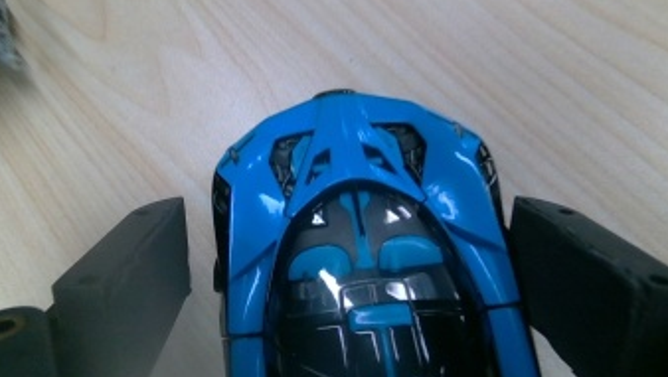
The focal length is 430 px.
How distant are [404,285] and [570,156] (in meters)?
0.076

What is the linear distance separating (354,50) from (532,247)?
0.088m

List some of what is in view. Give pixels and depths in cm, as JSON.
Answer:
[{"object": "blue toy car", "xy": [364, 285], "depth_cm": 8.5}]

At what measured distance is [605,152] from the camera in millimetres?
130

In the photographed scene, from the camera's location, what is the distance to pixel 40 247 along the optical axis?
0.392 feet

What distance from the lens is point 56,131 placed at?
13.4cm

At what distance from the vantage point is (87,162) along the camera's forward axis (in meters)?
0.129

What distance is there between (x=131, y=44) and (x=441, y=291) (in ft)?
0.428

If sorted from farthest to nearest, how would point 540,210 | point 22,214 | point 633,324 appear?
point 22,214
point 540,210
point 633,324

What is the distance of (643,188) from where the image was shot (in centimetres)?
12.6

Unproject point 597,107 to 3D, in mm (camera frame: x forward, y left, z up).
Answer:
(135, -80, 25)

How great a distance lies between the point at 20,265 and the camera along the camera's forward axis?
11.8 centimetres

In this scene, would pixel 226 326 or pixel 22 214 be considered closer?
pixel 226 326

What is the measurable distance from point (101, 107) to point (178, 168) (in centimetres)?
3.7

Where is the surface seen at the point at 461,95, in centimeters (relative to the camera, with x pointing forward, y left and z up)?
(13.7, -4.0, 2.9)

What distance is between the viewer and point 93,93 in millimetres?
138

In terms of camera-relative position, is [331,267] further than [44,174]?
No

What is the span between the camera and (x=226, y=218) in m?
0.095
